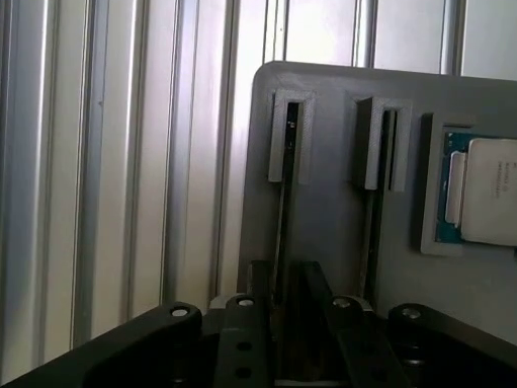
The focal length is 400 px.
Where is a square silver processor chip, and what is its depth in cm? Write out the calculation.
Location: (510, 197)
Opposite edges: (505, 244), (515, 140)
Size in pixels = sqrt((515 - 505)^2 + (244 - 140)^2) = 104 px
Actual size ≈ 4.2 cm
Distance from the camera = focal length * actual size / size in pixels = 400 * 4.2 / 104 = 16.2 cm
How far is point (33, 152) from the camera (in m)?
0.179
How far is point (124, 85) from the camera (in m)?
0.179
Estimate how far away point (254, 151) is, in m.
0.172
